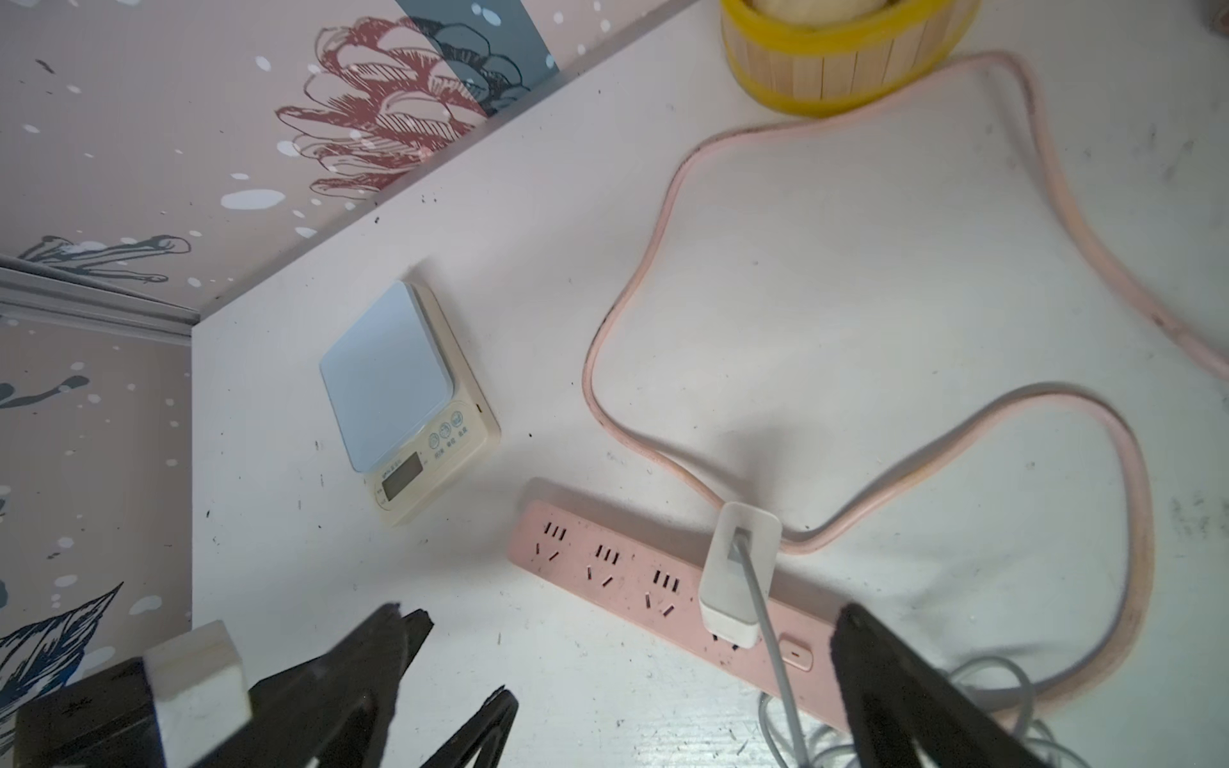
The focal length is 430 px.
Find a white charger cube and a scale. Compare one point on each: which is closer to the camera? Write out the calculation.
White charger cube: pixel (727, 609), depth ≈ 20.7 cm
Scale: pixel (411, 409), depth ≈ 36.7 cm
Depths: 20.7 < 36.7
Closer: white charger cube
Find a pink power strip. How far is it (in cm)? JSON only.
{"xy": [586, 558], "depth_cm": 30.0}
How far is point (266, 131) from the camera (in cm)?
42.4
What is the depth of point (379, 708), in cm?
8.4
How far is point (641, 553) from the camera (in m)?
0.286
